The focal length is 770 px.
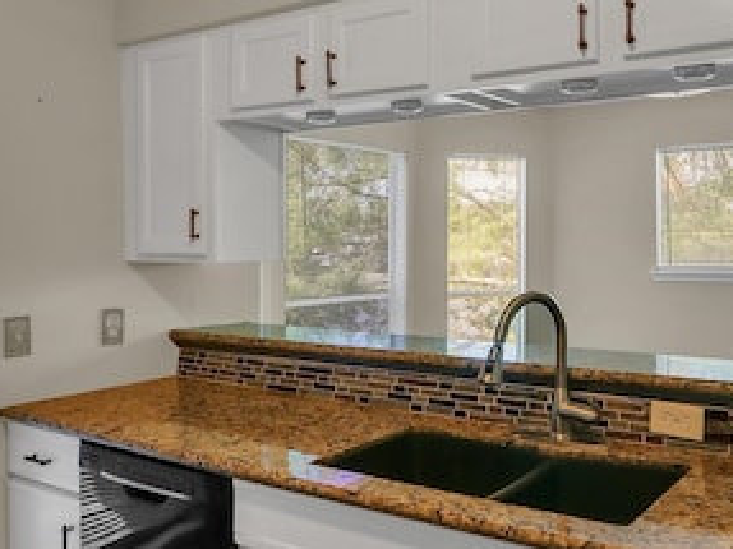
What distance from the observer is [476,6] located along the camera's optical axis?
2016 millimetres

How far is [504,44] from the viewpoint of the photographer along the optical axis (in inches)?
77.7

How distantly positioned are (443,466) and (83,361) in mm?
1378

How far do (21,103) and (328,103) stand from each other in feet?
3.41

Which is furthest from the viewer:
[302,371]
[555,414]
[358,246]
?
[358,246]

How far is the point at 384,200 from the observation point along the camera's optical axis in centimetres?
468

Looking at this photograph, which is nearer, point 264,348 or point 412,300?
point 264,348

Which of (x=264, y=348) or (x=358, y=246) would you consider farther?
(x=358, y=246)

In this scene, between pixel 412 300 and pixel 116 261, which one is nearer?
pixel 116 261

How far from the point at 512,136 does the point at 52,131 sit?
10.8ft

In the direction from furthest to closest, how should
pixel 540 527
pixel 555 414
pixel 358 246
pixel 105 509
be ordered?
pixel 358 246
pixel 105 509
pixel 555 414
pixel 540 527

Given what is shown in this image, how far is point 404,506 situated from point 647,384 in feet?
2.41

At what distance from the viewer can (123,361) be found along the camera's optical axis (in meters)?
2.93

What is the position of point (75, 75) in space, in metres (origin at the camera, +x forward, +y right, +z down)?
(2.79, -1.00, -0.70)

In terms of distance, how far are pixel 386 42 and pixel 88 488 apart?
153cm

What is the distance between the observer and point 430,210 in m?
4.84

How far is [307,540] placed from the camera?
1764 millimetres

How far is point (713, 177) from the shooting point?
16.1 feet

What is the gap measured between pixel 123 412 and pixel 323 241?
6.31 feet

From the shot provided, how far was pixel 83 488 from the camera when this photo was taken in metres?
2.31

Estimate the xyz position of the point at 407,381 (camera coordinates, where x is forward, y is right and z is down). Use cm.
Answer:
(236, 13, 33)

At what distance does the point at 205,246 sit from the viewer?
272 centimetres

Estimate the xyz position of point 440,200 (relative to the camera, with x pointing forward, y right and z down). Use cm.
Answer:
(485, 49, -47)
